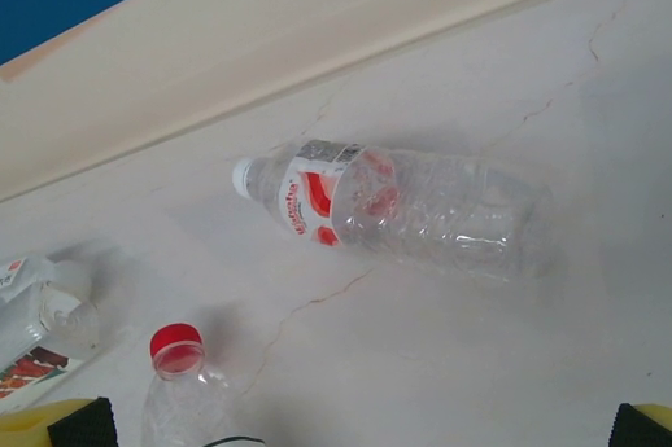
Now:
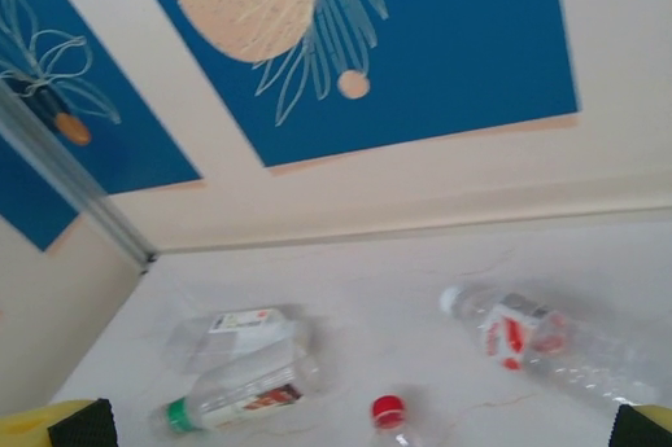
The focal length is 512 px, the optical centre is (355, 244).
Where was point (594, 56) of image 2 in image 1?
out of view
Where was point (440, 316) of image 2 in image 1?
[249, 208]
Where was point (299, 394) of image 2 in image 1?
[61, 358]
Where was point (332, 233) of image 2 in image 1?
[123, 148]
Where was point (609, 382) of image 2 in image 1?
[448, 219]
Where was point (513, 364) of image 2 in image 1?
[329, 235]
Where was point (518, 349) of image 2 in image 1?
[327, 210]
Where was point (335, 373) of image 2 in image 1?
[125, 317]
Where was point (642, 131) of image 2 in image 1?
out of view
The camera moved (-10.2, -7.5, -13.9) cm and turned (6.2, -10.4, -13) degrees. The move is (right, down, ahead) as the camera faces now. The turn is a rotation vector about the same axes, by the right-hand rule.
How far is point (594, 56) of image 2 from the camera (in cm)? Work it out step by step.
Match in image 1: out of view, so can't triangulate
Depth by eye ≈ 47.1 cm
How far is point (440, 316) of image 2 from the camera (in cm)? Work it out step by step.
Match in image 1: (249, 208)
Lens distortion: small
Without the rotation = (249, 208) rotated by (-6.2, 10.4, 13) degrees = (347, 251)
Parallax in x = 347 − 440 = -93 px
Pixels from centre = 347 − 355 = -8 px
Depth = (focal length × move right − pixels from centre × move ahead) / parallax = (512 × (-10.2) − (-8) × (-13.9)) / (-93) = (-5222.4 − 111.2) / (-93) = -5333.6 / (-93) = 57.4 cm
